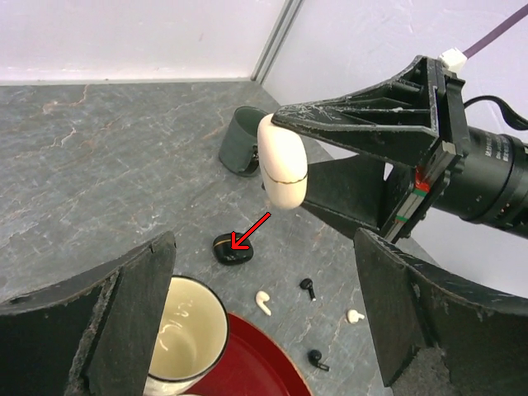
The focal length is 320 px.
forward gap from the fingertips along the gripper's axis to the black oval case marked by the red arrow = 140 millimetres
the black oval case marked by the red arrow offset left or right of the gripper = 45 millimetres to the left
